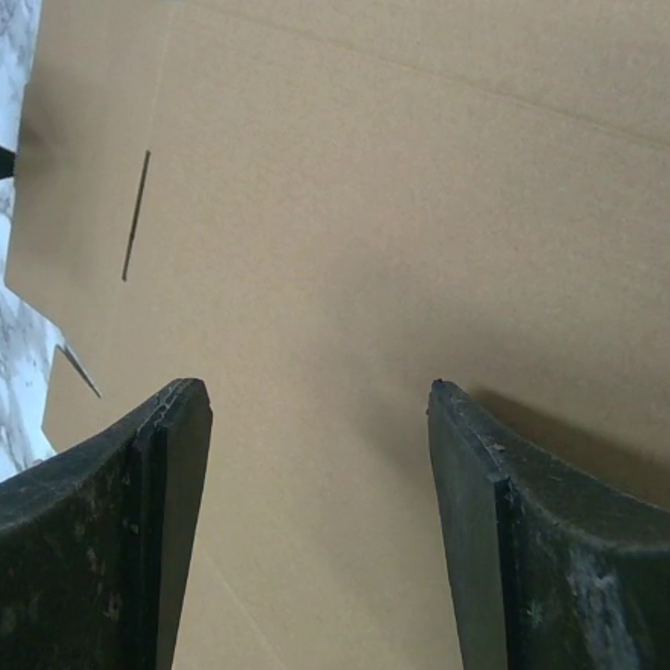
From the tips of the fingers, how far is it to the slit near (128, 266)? Distance from the fingertips to the slit near (128, 266): 17.6cm.
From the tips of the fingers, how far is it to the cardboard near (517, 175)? Distance from the fingertips to the cardboard: 6.6cm.
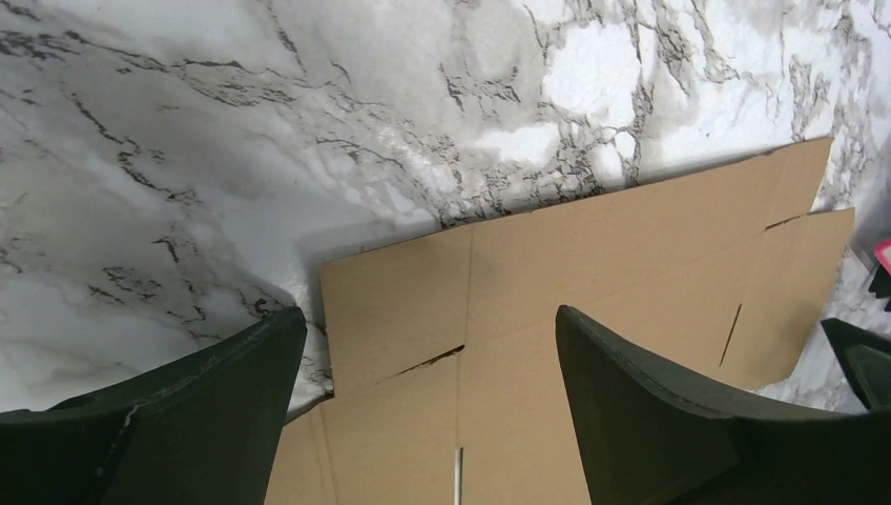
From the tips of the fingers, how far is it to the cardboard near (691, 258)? Distance from the fingertips to the cardboard near (691, 258): 19.8cm.
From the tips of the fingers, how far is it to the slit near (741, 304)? Distance from the fingertips to the slit near (741, 304): 29.6cm.
